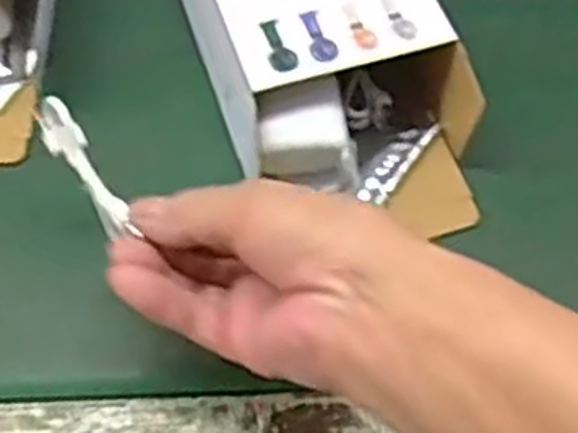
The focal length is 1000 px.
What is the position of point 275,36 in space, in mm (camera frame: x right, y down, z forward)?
(-6, -81, 446)

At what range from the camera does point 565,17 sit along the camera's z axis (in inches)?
20.55

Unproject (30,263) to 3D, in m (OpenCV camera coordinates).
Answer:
(-0.112, 0.020, 0.436)

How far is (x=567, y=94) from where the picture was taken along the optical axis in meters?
0.500

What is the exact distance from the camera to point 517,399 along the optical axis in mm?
283

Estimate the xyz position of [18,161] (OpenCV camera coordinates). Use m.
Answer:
(-0.123, -0.025, 0.460)

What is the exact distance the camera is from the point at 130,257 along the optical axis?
0.363 m

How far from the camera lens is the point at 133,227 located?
376 mm

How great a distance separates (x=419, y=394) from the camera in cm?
29.5

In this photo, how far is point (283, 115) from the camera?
0.453 meters

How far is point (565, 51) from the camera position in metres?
0.512

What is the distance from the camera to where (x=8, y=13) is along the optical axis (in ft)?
1.600
